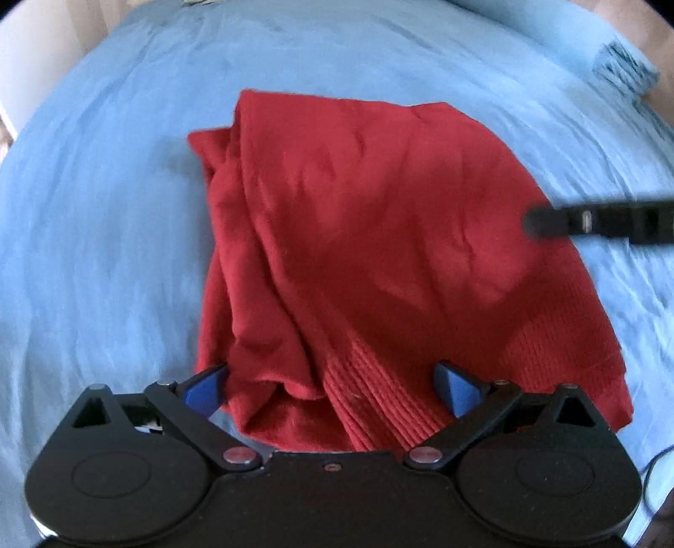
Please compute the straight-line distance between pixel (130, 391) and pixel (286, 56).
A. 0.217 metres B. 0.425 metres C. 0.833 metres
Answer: B
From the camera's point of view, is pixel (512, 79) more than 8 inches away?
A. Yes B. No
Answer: A
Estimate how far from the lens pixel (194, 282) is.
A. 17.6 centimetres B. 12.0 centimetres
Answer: A
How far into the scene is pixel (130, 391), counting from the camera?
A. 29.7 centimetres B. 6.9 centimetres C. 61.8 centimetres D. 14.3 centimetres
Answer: D
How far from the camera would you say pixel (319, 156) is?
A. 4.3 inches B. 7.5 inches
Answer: B
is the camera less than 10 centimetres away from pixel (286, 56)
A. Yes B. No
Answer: B
